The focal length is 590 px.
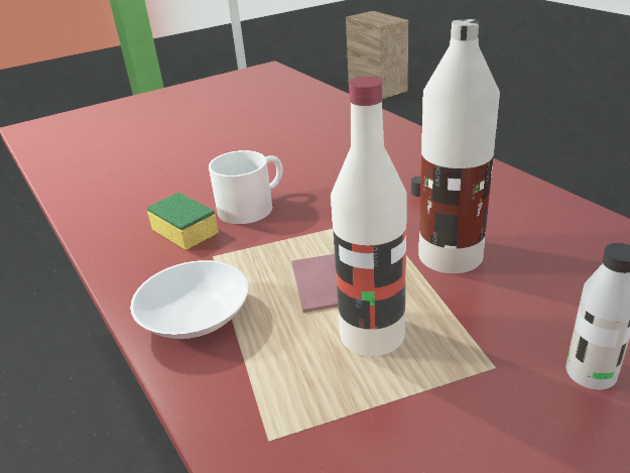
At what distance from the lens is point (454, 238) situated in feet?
2.438

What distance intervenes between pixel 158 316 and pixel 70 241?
26.5 cm

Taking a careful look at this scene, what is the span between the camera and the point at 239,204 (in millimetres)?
898

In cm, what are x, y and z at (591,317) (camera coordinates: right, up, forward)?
(26.5, -7.8, 55.6)

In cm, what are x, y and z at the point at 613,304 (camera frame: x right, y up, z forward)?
(27.7, -6.3, 53.6)

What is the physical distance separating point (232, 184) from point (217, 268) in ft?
0.521

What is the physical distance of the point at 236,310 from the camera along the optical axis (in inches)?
27.20

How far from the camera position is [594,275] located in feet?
1.814

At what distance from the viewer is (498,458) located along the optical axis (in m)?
0.538

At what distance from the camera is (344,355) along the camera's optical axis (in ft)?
2.177

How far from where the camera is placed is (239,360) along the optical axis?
671 millimetres

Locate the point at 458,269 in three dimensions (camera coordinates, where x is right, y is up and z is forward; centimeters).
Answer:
(18.8, -4.4, 77.0)

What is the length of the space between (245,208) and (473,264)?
0.349m

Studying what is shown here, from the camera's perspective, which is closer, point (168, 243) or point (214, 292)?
point (214, 292)

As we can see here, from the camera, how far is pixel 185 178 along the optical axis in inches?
41.79

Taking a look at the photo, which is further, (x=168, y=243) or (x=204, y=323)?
(x=168, y=243)

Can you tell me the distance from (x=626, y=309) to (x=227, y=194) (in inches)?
22.29

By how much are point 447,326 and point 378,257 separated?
6.42 inches

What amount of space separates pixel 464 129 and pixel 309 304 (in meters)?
0.279

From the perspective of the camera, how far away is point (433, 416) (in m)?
0.584
